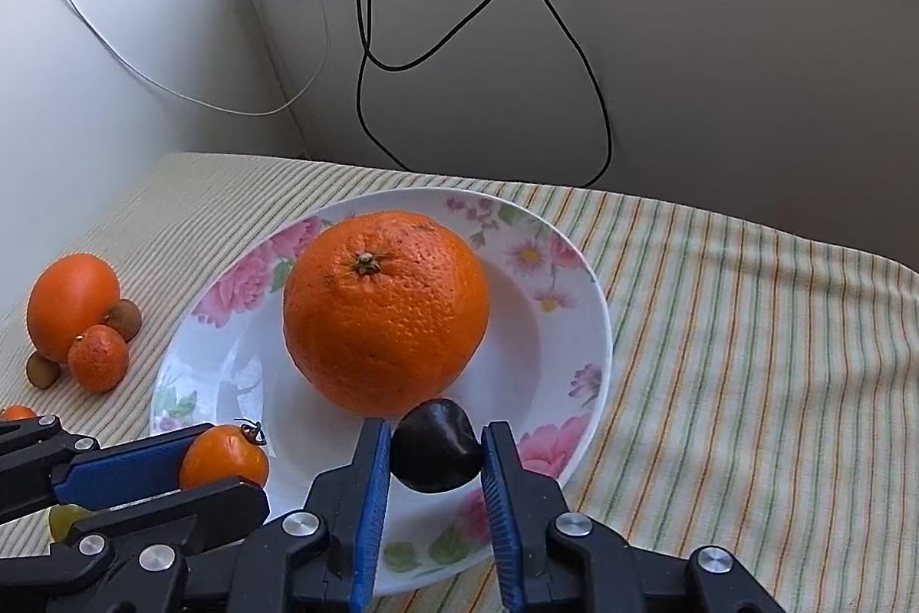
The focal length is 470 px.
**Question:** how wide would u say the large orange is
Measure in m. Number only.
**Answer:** 0.070

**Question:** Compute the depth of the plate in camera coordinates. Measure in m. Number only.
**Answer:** 0.144

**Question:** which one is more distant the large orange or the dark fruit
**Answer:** large orange

